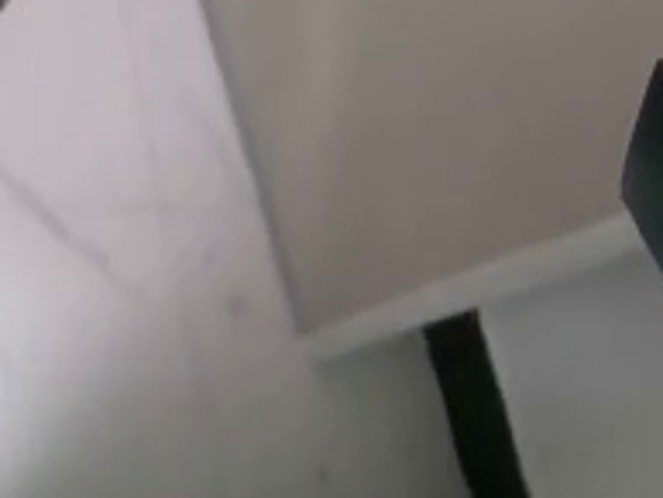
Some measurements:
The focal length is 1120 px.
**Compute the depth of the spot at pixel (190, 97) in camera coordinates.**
Approximately 1.321 meters

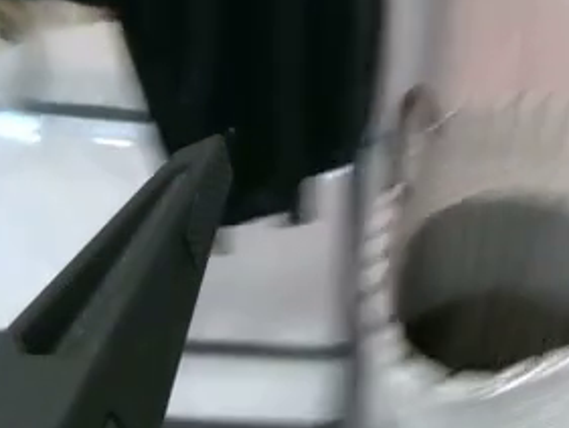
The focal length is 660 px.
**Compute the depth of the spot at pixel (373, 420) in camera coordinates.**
Approximately 0.917 meters

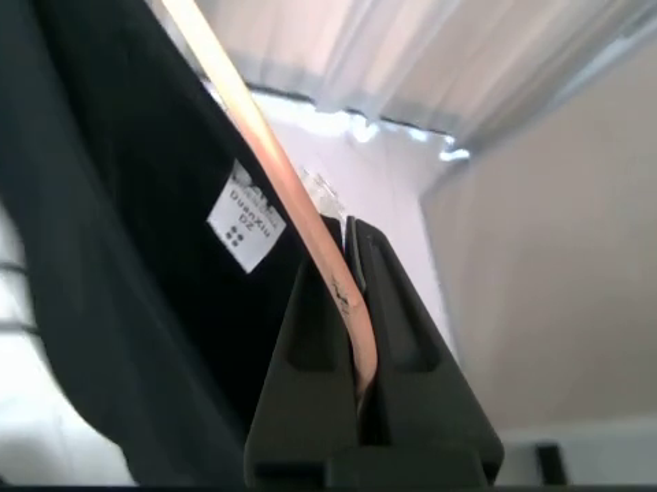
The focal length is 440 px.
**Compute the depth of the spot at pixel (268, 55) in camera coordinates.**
Approximately 1.310 meters

